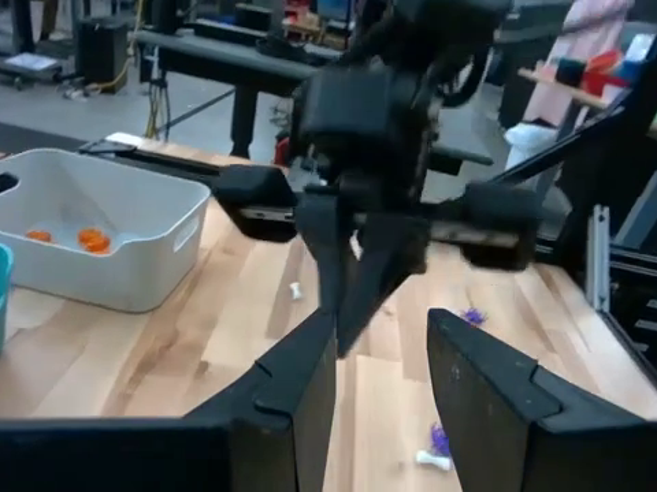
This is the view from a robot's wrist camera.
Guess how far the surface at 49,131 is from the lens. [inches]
117.1 inches.
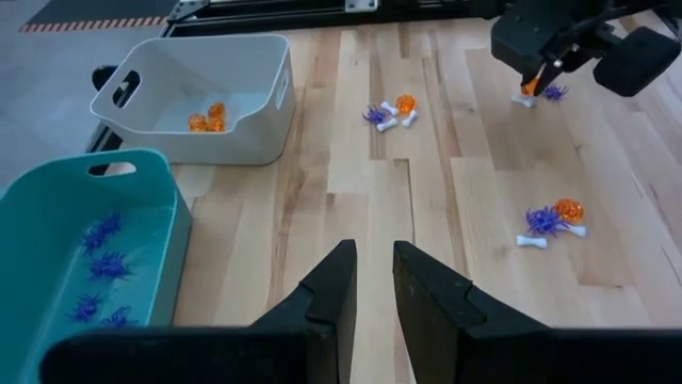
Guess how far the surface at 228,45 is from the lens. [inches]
16.2 inches.
